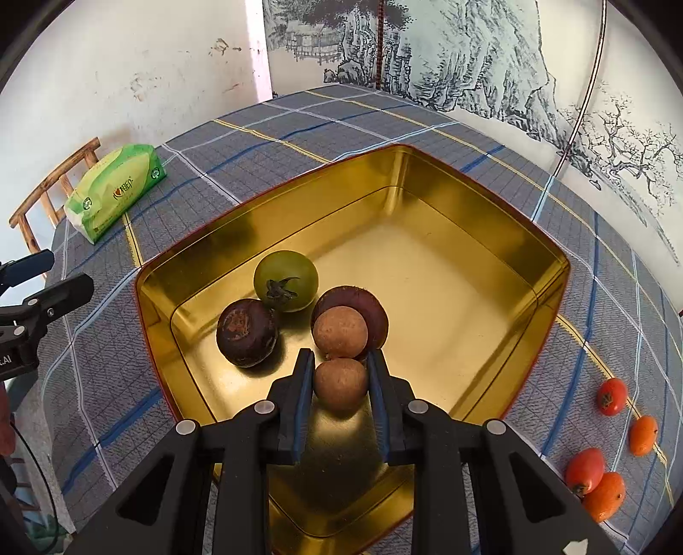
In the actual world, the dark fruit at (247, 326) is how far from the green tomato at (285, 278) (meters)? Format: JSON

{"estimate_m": 0.033}

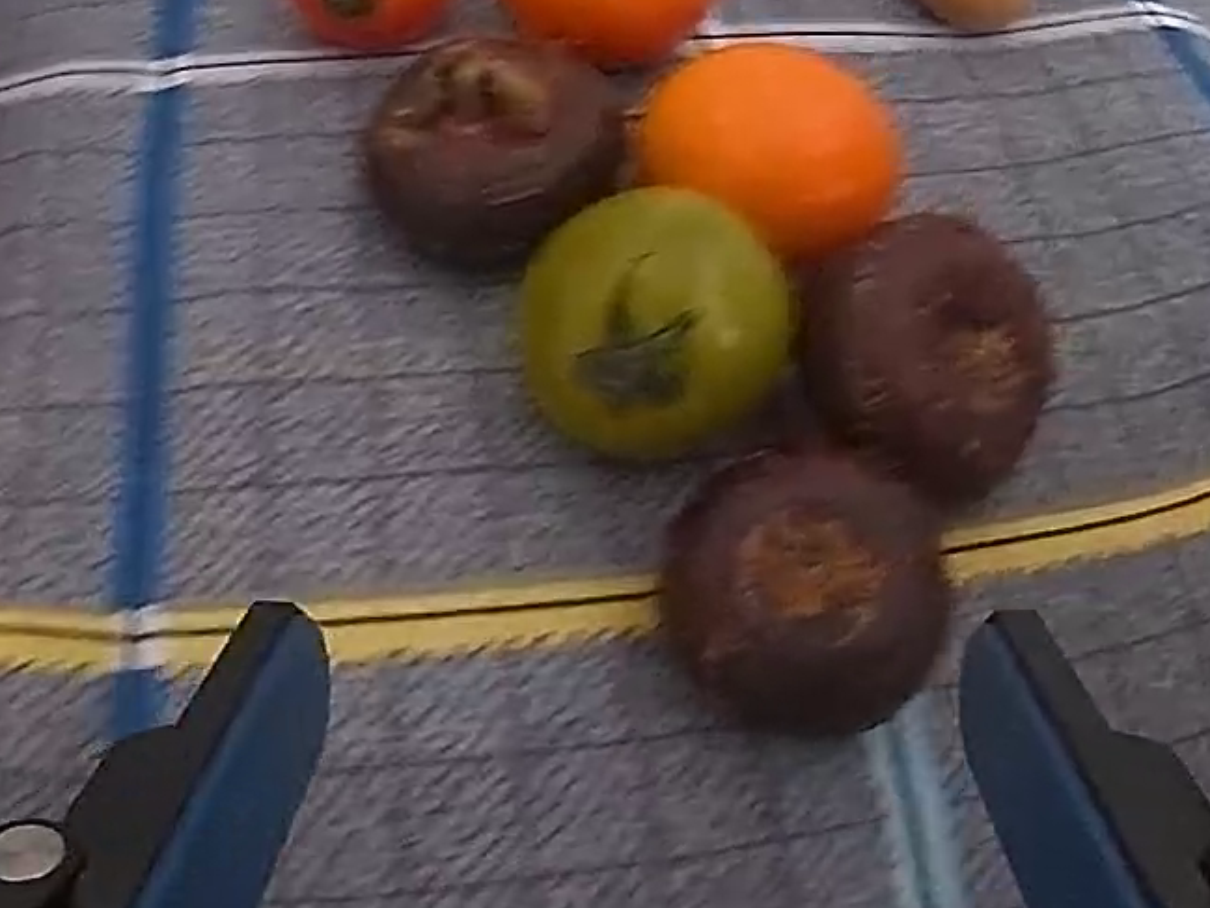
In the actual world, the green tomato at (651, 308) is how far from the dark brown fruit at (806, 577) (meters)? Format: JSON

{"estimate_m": 0.038}

